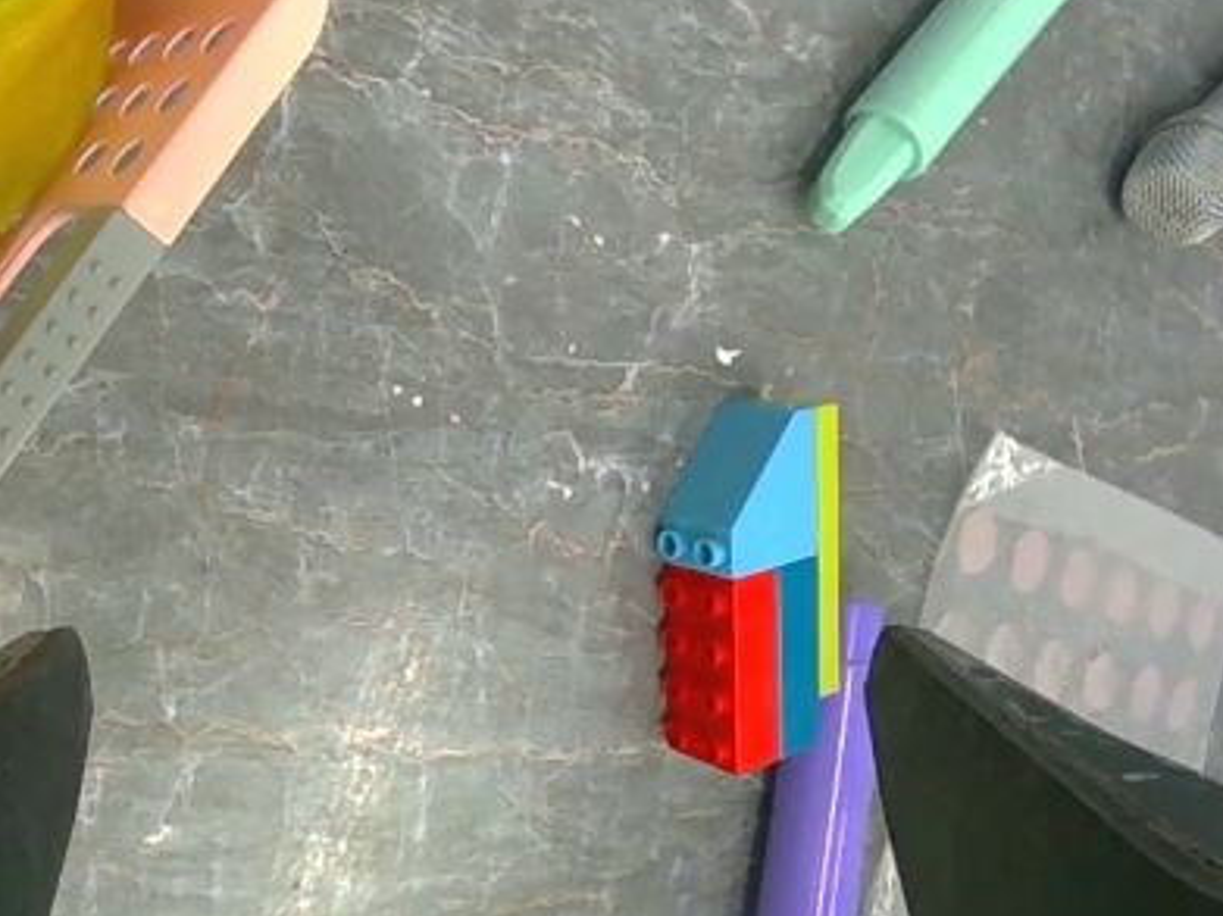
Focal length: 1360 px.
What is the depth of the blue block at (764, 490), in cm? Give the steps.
Real span ≈ 4.4 cm
Opposite edges: (677, 485), (821, 494)
Span in the image = √((821 - 677)² + (494 - 485)²) = 144 px
Distance = focal length × real span / span in the image = 1360 × 4.4 / 144 = 41.6 cm
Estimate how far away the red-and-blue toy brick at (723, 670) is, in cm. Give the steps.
Real span ≈ 6.1 cm
Opposite edges: (720, 581), (727, 771)
Span in the image = √((727 - 720)² + (771 - 581)²) = 190 px
Distance = focal length × real span / span in the image = 1360 × 6.1 / 190 = 43.7 cm
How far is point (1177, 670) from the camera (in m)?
0.643
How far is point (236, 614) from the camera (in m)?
0.345
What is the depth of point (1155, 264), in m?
0.584
